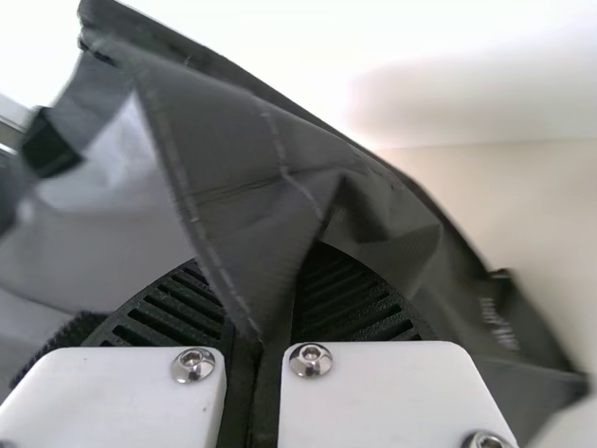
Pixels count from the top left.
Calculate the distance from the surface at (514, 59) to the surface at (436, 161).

0.189 m

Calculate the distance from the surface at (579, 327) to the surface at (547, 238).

0.087 m

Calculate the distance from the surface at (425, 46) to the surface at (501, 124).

0.129 m

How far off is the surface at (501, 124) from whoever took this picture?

0.401 m

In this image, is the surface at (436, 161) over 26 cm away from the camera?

Yes

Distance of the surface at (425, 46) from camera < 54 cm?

Yes

